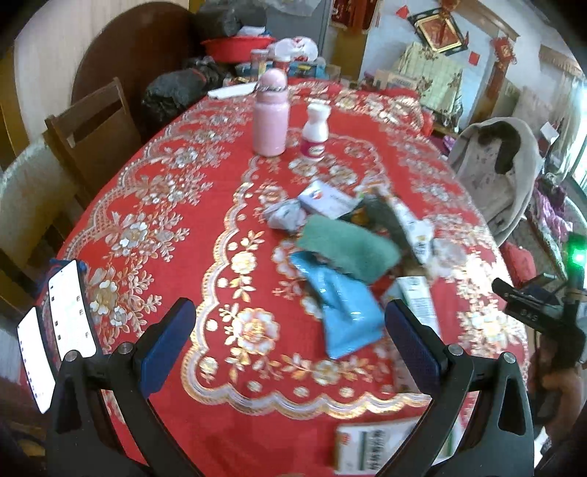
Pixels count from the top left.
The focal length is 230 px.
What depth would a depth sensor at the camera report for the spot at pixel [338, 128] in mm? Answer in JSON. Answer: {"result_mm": 558}
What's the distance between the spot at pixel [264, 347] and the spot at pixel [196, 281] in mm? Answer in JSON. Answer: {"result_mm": 108}
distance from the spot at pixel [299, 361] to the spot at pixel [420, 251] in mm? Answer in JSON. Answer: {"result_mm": 185}
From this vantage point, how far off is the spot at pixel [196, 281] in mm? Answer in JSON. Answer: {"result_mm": 243}
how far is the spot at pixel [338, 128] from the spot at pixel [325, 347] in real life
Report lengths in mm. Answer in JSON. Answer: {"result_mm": 549}
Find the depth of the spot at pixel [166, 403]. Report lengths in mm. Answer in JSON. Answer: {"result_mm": 152}
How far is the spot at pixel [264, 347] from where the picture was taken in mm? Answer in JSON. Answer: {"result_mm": 206}
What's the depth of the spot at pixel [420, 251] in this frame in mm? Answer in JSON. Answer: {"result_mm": 240}
